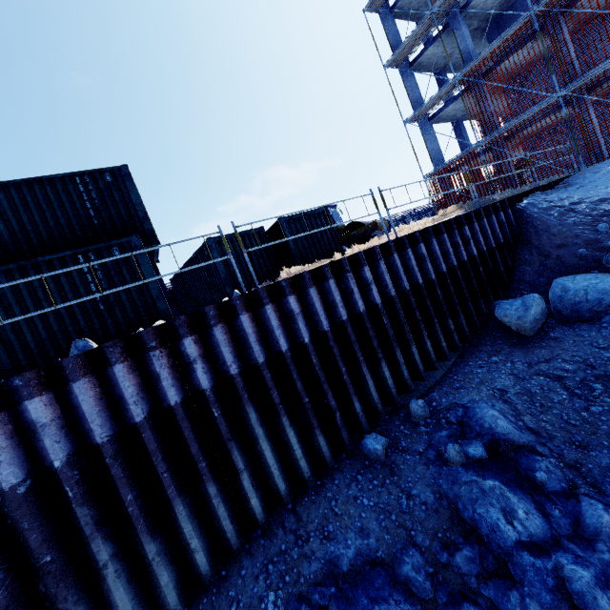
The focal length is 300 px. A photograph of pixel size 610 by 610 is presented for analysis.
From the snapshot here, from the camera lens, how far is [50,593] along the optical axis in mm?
3787

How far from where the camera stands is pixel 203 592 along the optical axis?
4.50m

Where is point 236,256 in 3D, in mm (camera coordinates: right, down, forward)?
(-2568, -1814, 11492)

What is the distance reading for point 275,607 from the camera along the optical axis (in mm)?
4164

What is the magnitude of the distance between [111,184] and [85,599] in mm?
9548

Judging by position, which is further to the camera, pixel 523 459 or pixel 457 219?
pixel 457 219

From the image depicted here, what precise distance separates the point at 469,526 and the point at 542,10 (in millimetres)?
22017

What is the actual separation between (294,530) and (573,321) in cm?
750

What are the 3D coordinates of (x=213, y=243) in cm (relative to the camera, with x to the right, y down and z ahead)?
(-329, -220, 1092)

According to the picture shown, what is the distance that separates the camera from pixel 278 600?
4.19 m

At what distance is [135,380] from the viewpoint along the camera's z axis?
4.54m

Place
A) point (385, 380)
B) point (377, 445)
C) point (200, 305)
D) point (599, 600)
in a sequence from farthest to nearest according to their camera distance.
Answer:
point (200, 305) → point (385, 380) → point (377, 445) → point (599, 600)

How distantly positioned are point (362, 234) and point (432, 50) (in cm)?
1540

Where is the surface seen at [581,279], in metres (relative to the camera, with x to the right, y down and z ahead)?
(6.66, -0.61, 7.34)

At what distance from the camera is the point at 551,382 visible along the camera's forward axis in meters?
5.96

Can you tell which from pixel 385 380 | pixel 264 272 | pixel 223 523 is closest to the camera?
pixel 223 523

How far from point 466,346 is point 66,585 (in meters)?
8.66

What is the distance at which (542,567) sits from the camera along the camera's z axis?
12.5 ft

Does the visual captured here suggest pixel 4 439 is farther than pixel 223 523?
No

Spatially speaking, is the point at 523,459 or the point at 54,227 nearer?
the point at 523,459

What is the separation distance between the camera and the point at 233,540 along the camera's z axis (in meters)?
4.80

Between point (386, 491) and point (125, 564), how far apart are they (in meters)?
3.99

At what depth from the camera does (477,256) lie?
8719 millimetres
